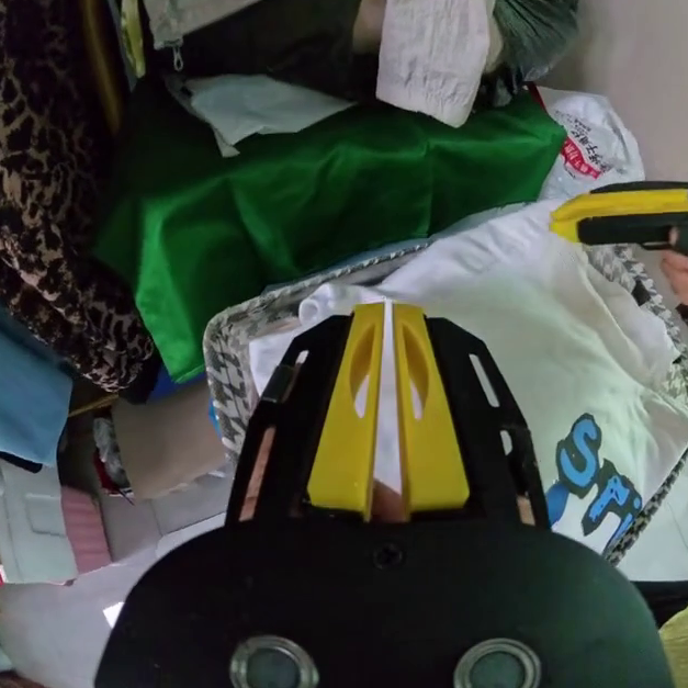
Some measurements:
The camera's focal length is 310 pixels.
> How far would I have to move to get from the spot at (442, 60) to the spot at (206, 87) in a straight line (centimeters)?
Approx. 22cm
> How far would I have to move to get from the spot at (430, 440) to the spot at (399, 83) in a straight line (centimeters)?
Approx. 29cm
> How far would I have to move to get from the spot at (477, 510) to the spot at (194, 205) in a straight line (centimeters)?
Approx. 30cm
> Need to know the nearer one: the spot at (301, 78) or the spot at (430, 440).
The spot at (430, 440)
